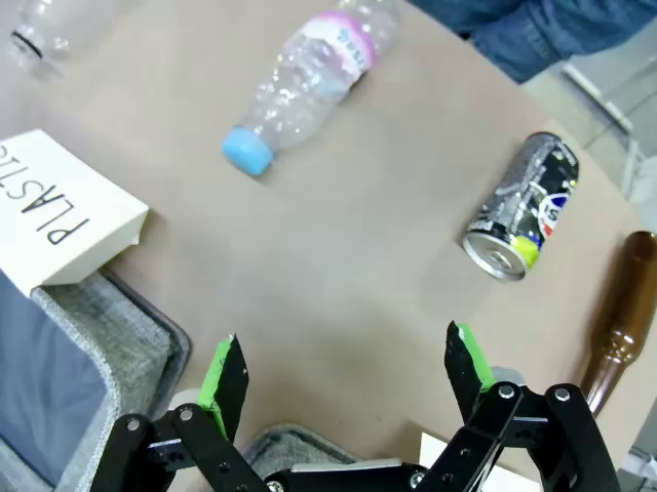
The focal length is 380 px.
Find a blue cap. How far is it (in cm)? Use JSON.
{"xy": [244, 148], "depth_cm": 22.1}
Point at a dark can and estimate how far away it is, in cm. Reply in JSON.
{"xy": [507, 235], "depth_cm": 22.4}
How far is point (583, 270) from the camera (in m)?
0.283
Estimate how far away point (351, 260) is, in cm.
25.8
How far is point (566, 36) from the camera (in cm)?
27.7
